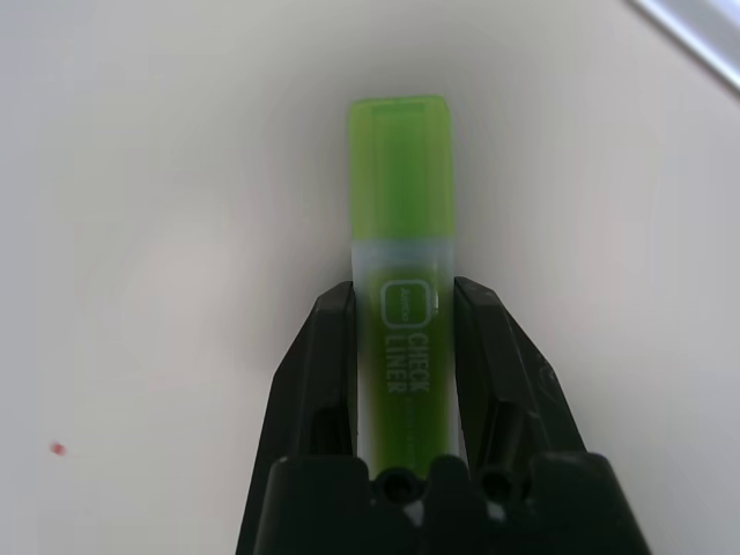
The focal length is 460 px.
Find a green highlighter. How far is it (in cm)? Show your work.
Pixel: (399, 135)
Opposite edges: (354, 288), (452, 285)
Size in the image = √((452 − 354)² + (288 − 285)²) = 98 px
True size ≈ 2.4 cm
Depth = focal length × true size / size in the image = 460 × 2.4 / 98 = 11.3 cm
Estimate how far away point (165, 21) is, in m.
0.151
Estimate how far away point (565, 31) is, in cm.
13.0
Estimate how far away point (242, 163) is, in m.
0.149
